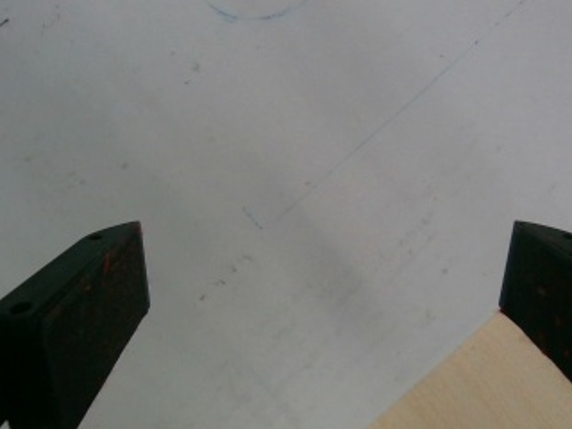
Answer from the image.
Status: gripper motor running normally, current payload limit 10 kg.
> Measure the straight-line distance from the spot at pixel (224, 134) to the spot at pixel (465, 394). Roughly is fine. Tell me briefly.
About 0.19 m apart.
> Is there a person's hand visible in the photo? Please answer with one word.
No
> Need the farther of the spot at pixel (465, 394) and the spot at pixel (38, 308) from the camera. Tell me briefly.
It's the spot at pixel (465, 394).
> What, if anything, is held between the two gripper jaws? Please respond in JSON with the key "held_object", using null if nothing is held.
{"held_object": null}
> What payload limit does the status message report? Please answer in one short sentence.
The reported payload limit is 10 kg.
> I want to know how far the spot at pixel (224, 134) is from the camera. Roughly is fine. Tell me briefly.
About 0.19 m.
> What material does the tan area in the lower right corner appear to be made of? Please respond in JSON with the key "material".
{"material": "wood"}
